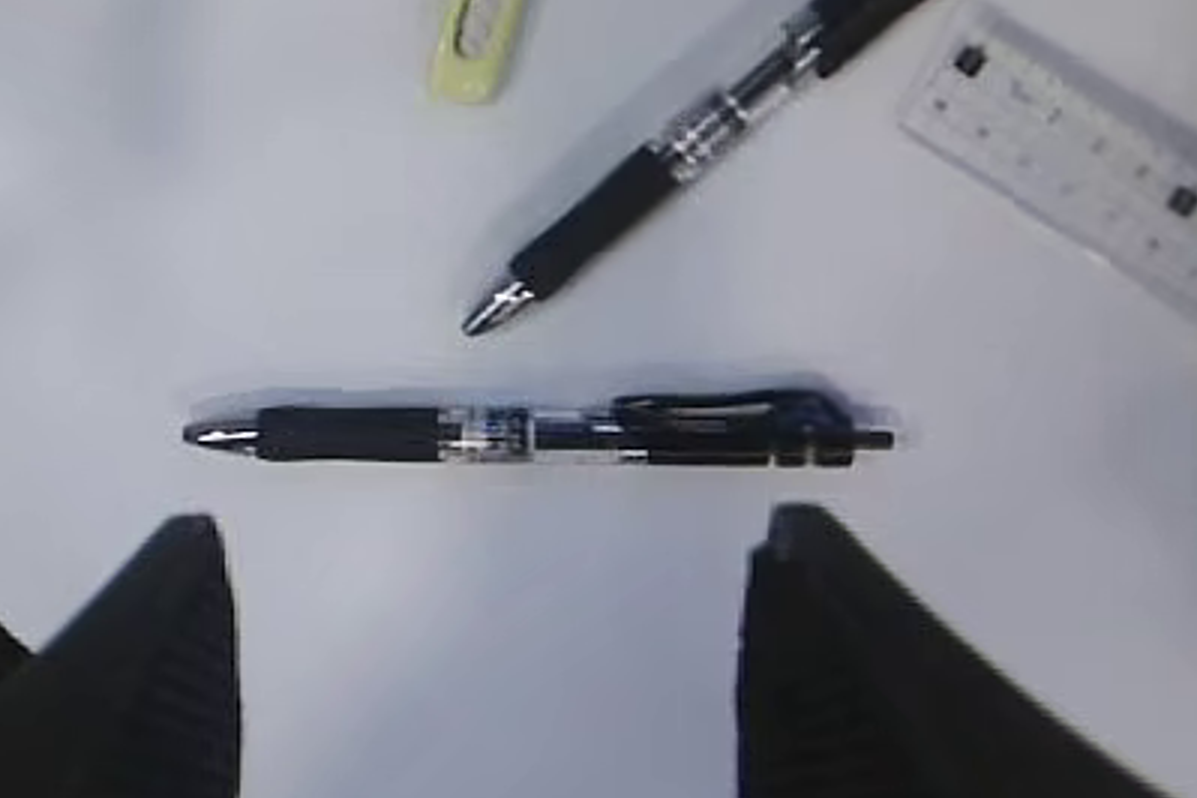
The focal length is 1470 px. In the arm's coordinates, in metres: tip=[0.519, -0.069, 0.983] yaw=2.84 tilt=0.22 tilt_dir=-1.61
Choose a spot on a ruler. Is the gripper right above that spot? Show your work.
Ruler: at (1135, 187)
Going straight down, the gripper lands at: (515, 170)
Error right in the image: about 0.126 m
Error up in the image: about -0.002 m
Image right, in the arm's axes = (cos(yaw), sin(yaw)) = (cos(2.84), sin(2.84)) = (-0.955, 0.297)
Image up, in the arm's axes = (-sin(yaw), cos(yaw)) = (-0.297, -0.955)
Move = error right * image right + error up * image up = 0.126 * (-0.955, 0.297) + (-0.002) * (-0.297, -0.955) = (-0.120, 0.039) m
Goal = tip + move = (0.519, -0.069) + (-0.120, 0.039) = (0.399, -0.030) m
Distance to move = sqrt((-0.120)^2 + 0.039^2) = 0.126 m
Lined up (within 0.02 m)? 0.126 >= 0.02, so no
